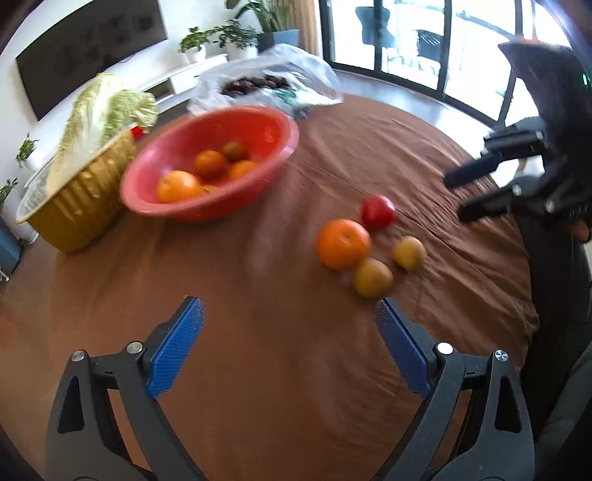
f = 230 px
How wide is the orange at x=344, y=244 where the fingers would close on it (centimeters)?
3.9
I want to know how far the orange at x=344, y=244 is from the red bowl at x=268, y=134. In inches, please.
6.8
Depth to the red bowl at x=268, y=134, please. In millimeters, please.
253
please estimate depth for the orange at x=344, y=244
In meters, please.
0.156
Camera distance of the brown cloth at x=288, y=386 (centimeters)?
12.8
